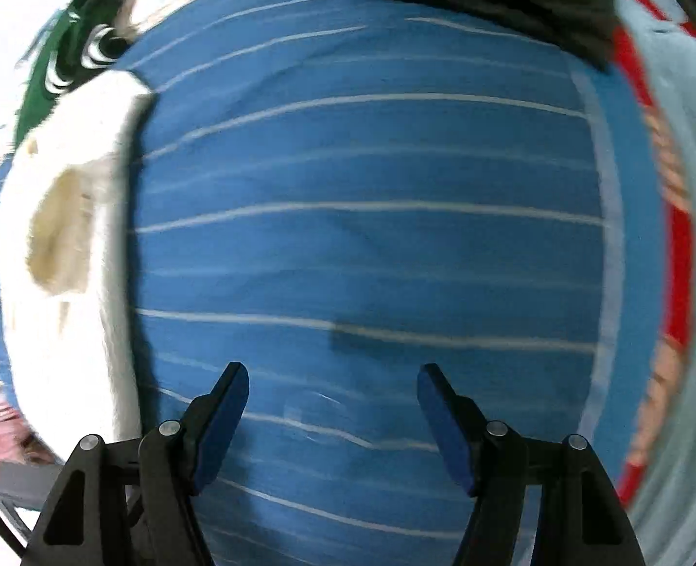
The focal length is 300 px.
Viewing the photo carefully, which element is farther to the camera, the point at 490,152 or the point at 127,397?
the point at 127,397

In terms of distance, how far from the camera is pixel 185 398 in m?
0.17

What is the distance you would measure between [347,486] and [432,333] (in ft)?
0.34

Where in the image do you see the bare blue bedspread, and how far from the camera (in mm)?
(359, 178), 138 mm

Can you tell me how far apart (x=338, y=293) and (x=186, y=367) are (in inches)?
4.45

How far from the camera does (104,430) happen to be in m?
0.18

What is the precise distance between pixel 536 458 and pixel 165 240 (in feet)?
0.71

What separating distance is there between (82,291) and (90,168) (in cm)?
10.7

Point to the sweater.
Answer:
(72, 231)

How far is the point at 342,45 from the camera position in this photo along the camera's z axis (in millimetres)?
134

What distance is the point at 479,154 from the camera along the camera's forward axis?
12.4cm

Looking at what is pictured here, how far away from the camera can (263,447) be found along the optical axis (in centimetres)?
15.8

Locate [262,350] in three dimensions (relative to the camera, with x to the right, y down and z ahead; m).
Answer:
(-0.046, 0.036, 0.154)

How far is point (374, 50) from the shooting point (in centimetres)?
13.1

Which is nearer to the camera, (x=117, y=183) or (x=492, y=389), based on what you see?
(x=492, y=389)

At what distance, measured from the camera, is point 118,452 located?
5.6cm

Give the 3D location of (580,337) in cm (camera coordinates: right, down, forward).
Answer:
(11.8, 2.6, 11.7)

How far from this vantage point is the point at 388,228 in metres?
0.14

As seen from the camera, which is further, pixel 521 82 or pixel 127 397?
pixel 127 397
